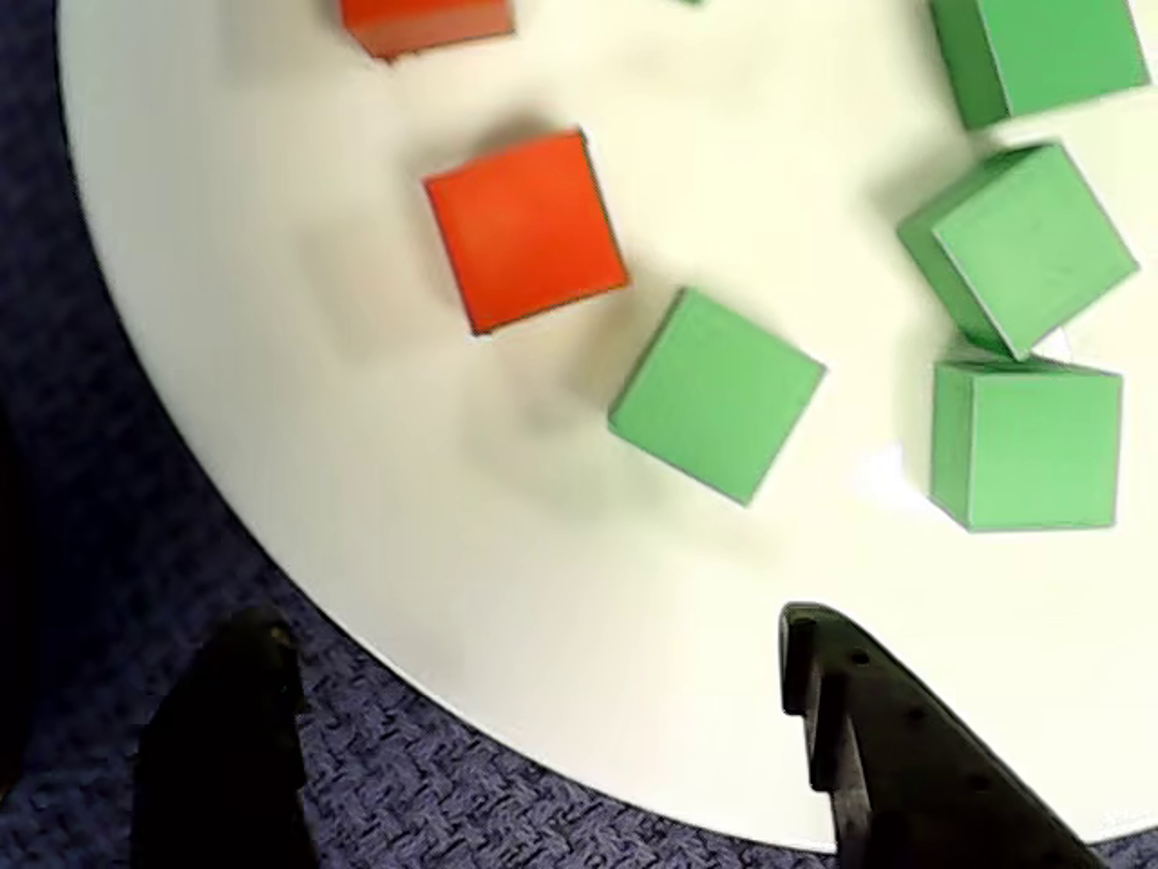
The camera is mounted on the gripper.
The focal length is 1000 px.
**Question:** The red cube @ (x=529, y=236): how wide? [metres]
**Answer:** 0.021 metres

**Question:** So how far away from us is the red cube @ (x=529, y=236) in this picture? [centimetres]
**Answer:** 12.8 centimetres

